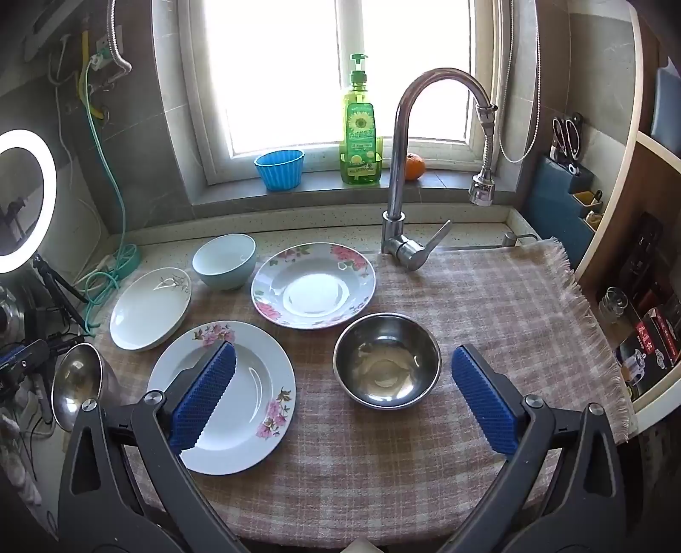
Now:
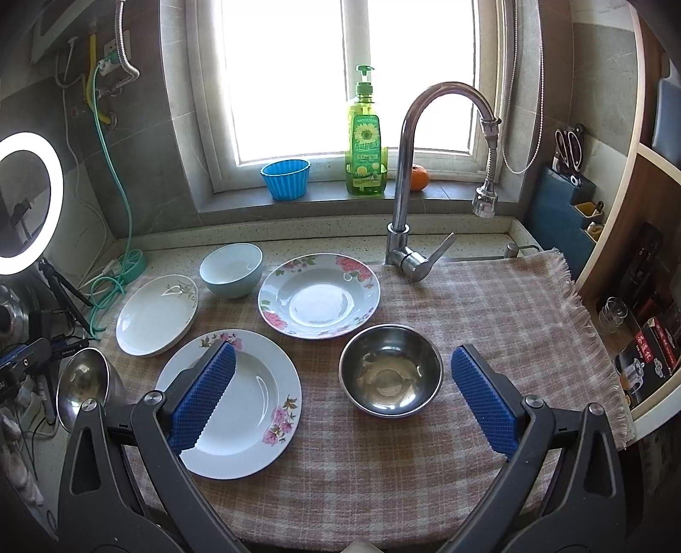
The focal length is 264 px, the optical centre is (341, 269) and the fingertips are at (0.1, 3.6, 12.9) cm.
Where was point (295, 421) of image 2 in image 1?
[289, 415]
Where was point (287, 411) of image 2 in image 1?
[281, 404]
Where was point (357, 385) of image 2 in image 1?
[353, 376]
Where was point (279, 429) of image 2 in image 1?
[273, 422]
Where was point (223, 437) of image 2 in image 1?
[217, 432]
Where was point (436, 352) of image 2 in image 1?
[434, 342]
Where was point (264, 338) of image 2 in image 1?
[257, 329]
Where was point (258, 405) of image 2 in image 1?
[251, 398]
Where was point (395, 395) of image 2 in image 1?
[392, 386]
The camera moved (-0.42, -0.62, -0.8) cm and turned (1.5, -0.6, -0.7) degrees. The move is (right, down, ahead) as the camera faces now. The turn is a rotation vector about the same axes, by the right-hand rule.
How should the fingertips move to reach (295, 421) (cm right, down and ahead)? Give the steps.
In image 1: (289, 415)
Lens distortion: too large to triangulate
Depth by eye ≈ 24.2 cm
Right of the camera ≈ -4.9 cm
Down from the camera ≈ 16.2 cm
Offset = (right, down, depth) - fingertips = (-4.9, 16.2, 24.2) - (0.1, 3.6, 12.9) = (-5.0, 12.6, 11.3) cm
Between the fingers? no
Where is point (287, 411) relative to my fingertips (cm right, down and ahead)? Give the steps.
In image 1: (281, 404)
Lens distortion: too large to triangulate
Depth by eye ≈ 25.4 cm
Right of the camera ≈ -5.9 cm
Down from the camera ≈ 15.7 cm
Offset = (right, down, depth) - fingertips = (-5.9, 15.7, 25.4) - (0.1, 3.6, 12.9) = (-6.0, 12.1, 12.5) cm
Between the fingers? no
